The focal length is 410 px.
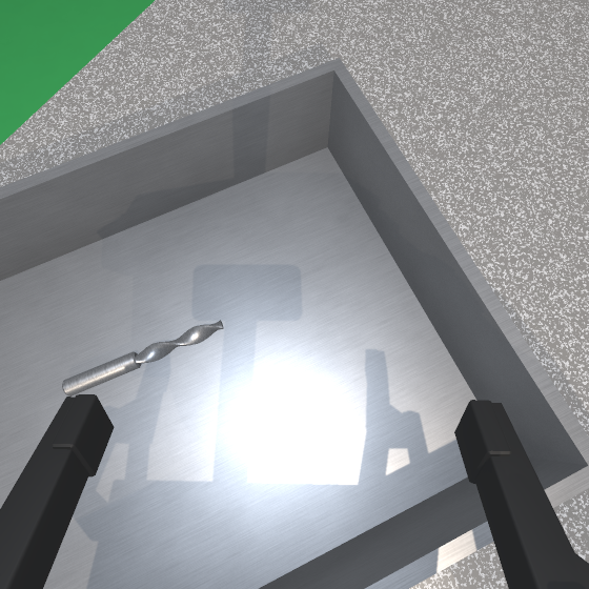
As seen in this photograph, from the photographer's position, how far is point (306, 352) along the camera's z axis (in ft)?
0.68

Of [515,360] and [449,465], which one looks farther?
[449,465]

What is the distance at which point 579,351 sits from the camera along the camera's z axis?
20.6 cm

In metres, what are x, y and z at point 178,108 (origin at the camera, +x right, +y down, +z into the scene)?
(-0.074, -0.118, 0.260)

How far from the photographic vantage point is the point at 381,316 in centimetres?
21.1

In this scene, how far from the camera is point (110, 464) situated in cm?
19.2

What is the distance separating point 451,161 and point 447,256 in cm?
10.5

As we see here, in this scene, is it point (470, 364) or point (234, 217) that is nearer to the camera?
point (470, 364)

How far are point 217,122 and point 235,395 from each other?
0.13 m

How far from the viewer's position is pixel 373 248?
0.22 meters

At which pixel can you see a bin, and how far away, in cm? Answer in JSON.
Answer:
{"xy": [295, 367], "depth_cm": 20.4}

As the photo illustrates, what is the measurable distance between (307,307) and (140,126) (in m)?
0.16

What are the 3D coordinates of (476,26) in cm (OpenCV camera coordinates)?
(12.3, -18.1, 27.6)

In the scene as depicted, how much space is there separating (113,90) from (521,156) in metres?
0.26

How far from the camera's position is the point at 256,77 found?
266 mm

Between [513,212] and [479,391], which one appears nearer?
[479,391]

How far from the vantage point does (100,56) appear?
0.902ft

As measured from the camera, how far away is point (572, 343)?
20.8 cm
